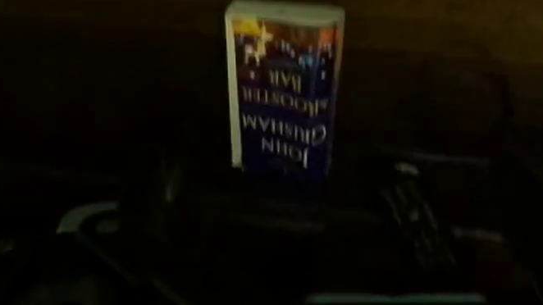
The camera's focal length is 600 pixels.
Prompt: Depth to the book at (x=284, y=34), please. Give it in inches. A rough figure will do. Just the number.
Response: 22

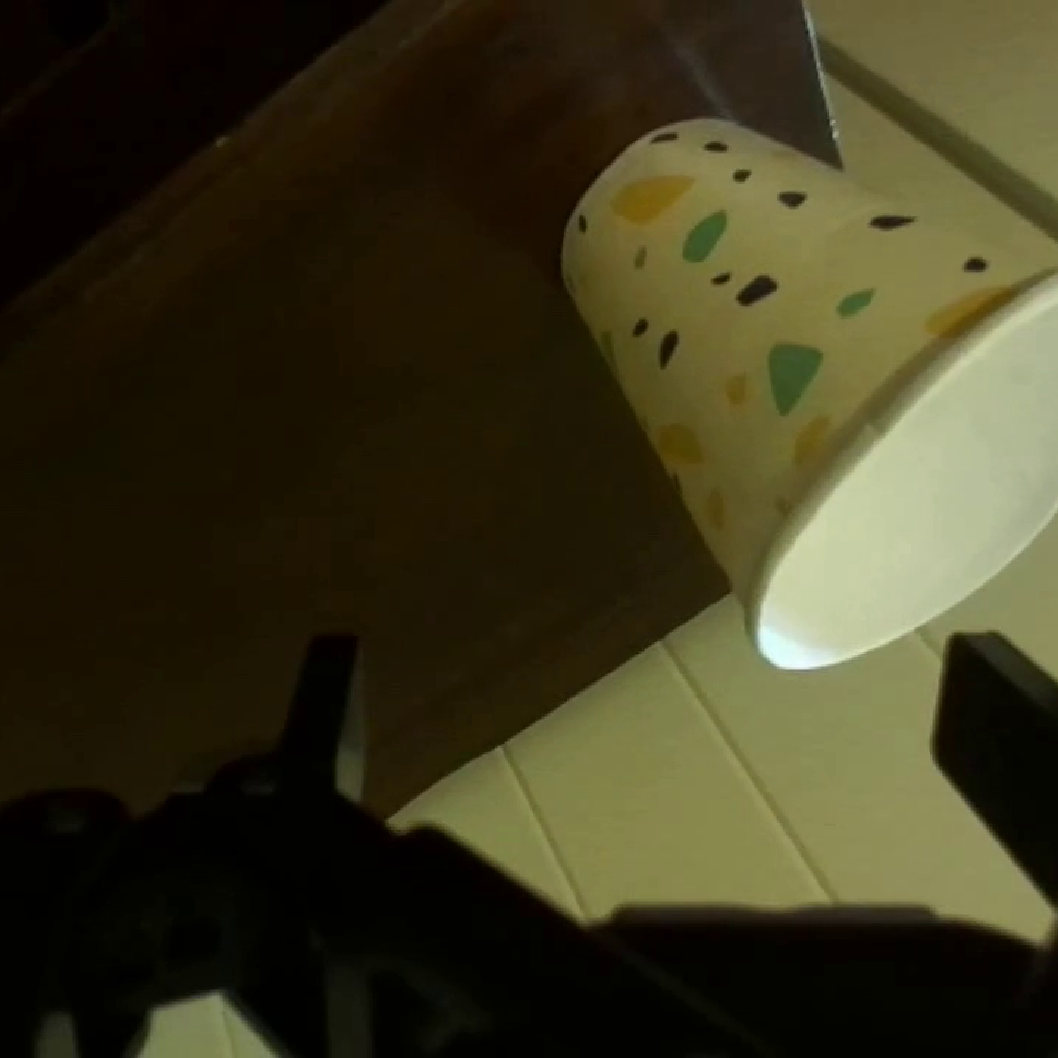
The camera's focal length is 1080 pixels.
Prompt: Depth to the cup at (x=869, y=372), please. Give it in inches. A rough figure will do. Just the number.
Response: 8

